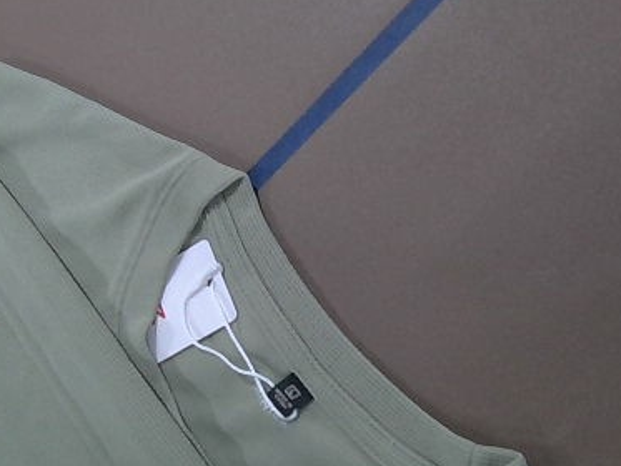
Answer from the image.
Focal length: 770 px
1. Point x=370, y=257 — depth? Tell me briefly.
Roughly 30.9 cm.
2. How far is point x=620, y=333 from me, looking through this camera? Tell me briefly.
It's roughly 26.7 cm from the lens.
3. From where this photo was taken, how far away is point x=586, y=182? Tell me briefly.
It's roughly 28.1 cm from the lens.
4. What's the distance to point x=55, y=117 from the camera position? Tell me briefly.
Depth: 38.4 cm.
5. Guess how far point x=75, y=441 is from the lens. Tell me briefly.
It's 34.8 cm away.
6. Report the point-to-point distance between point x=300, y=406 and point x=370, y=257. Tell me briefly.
~6.7 cm
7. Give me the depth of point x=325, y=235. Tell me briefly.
It's about 31.7 cm away.
